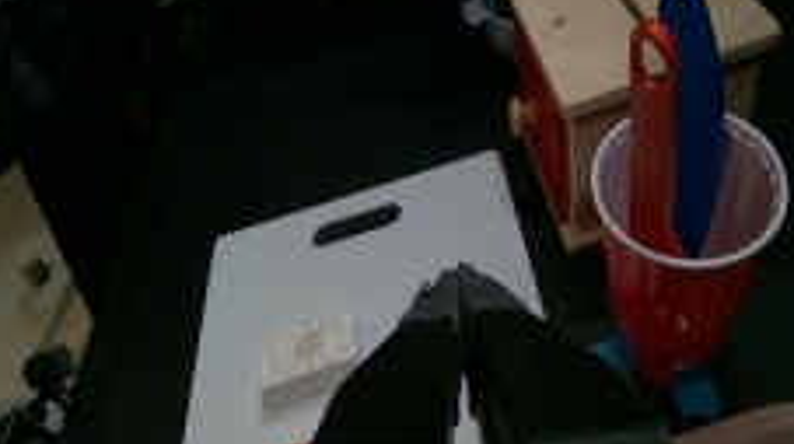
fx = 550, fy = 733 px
Longest visible extent of the small white rice block @ x=309, y=358? about 3.0 inches
I'd like the distance from the camera to the small white rice block @ x=309, y=358. about 15.8 inches
What's the depth of the red cup @ x=673, y=312 in this frame? about 11.8 inches
